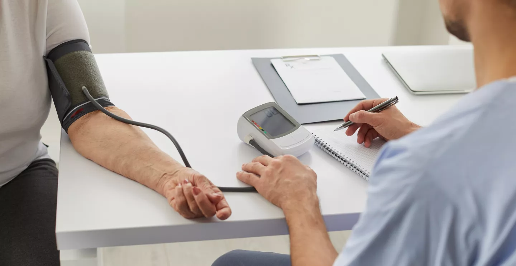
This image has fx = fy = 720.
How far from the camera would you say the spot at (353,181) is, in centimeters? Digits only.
127.5
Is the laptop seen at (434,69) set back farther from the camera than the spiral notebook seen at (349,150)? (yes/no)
Yes.
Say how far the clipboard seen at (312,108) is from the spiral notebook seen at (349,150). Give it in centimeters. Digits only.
18.0
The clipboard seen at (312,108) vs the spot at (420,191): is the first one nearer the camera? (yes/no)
No.
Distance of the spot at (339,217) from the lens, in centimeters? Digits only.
120.5
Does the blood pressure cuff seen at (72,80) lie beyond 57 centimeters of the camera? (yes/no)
Yes.
